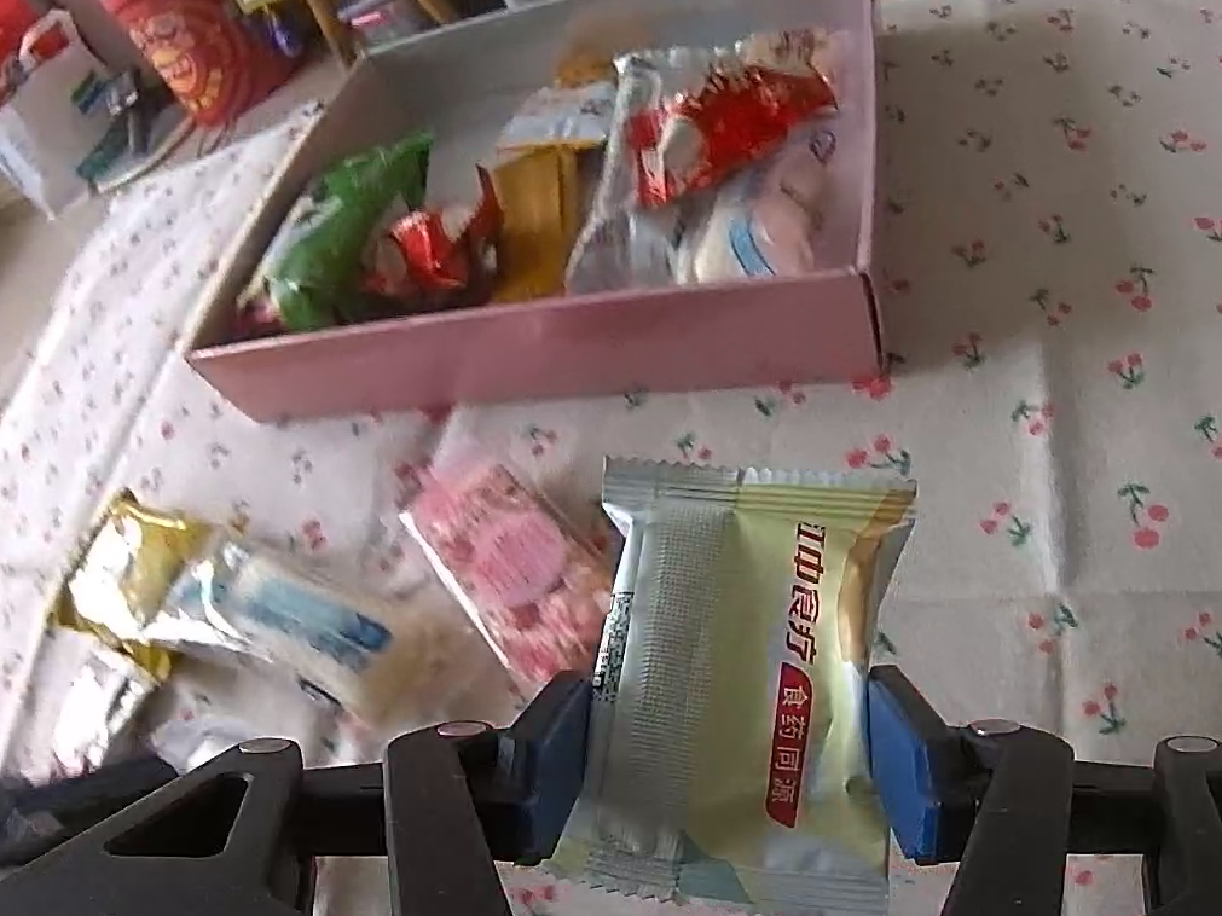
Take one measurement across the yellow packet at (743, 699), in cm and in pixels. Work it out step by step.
Physical size ≈ 6.5 cm
Opposite edges: (719, 900), (772, 472)
Apparent size = √((772 − 719)² + (900 − 472)²) = 431 px
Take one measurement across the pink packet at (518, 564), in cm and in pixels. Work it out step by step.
Physical size ≈ 3.4 cm
Opposite edges: (463, 605), (566, 530)
Apparent size = √((566 − 463)² + (605 − 530)²) = 127 px
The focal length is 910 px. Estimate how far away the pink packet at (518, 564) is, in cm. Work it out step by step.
Distance = focal length × physical size ÷ apparent size = 910 × 3.4 ÷ 127 = 24.4 cm
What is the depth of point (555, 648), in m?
0.217
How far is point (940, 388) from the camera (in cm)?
25.6
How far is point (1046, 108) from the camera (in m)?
0.309
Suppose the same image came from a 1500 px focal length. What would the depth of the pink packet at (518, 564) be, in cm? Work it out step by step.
Distance = focal length × physical size ÷ apparent size = 1500 × 3.4 ÷ 127 = 40.2 cm
